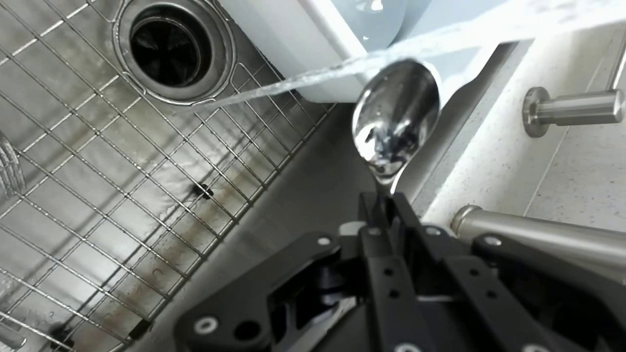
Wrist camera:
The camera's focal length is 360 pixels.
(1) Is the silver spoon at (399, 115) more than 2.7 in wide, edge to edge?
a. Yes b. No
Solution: b.
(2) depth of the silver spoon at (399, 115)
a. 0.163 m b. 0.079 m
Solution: a.
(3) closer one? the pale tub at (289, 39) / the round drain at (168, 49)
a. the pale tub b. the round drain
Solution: a.
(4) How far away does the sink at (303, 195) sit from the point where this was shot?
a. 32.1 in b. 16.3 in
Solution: b.
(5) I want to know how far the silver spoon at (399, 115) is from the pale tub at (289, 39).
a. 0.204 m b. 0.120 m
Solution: a.
